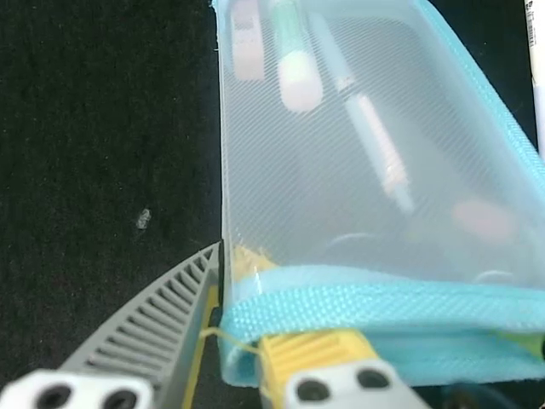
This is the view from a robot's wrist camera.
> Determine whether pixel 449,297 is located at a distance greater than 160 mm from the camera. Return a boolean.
false
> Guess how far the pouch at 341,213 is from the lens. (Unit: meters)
about 0.182 m
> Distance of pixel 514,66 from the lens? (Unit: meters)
about 0.245 m
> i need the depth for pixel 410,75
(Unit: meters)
about 0.214 m
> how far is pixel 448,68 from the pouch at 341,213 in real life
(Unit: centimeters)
about 10.7 cm
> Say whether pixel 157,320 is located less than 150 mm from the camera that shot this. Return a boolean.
true
